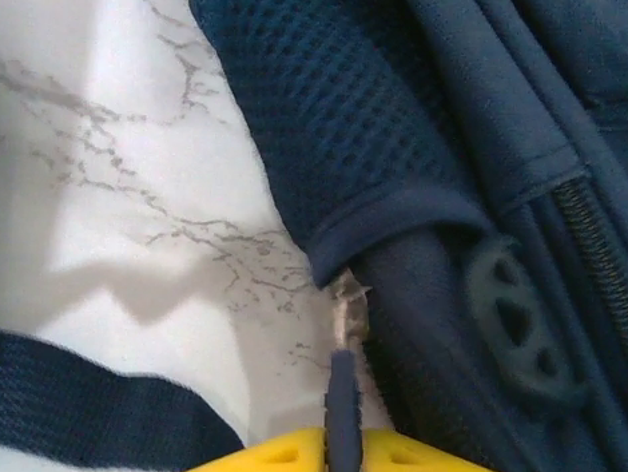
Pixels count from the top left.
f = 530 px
### Left/right offset of the dark strap with respect to the end effector (millimeters)?
left 64mm

### Ignoring left-right and up-down, how far ahead of the fingers along the tool axis is the dark strap (millimeters)?
20mm

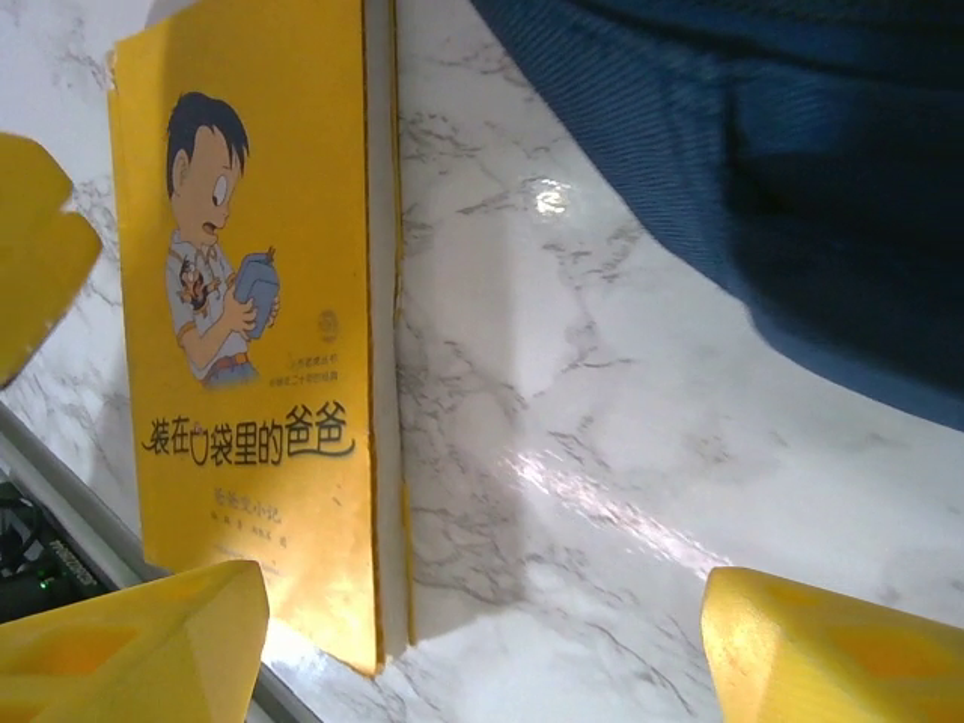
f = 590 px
### Left/right offset of the yellow book seen at (258, 302) with respect to the end effector (millimeters)?
left 74mm

### Ignoring left-right and up-down, how far ahead of the fingers along the tool axis is the yellow book seen at (258, 302) (millimeters)?
113mm

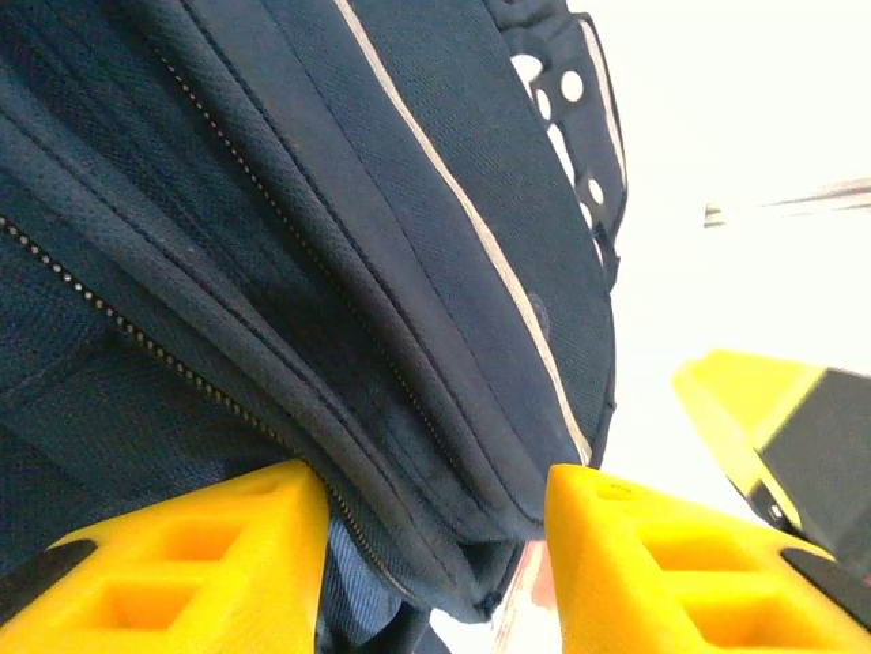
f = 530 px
### Left/right offset of the zipper seen at (206, 390) with respect to the end effector (millimeters)?
left 34mm

